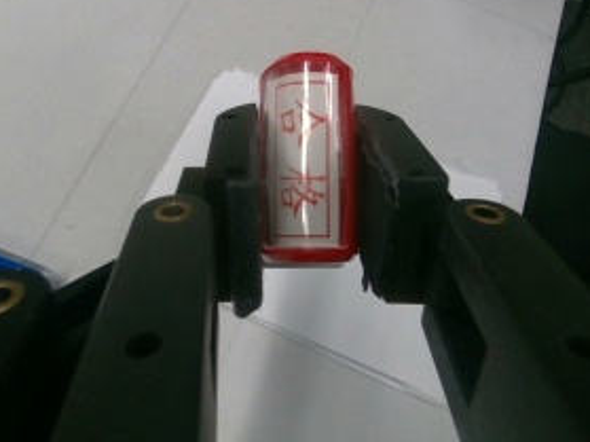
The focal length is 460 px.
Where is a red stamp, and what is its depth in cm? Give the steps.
Pixel: (307, 161)
Edge pixels: (308, 53), (308, 265)
Apparent span = 265 - 53 = 212 px
Real span ~ 4.7 cm
Depth = focal length * real span / apparent span = 460 * 4.7 / 212 = 10.2 cm
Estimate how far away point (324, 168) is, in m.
0.101
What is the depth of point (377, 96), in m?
0.240
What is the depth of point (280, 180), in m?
0.102
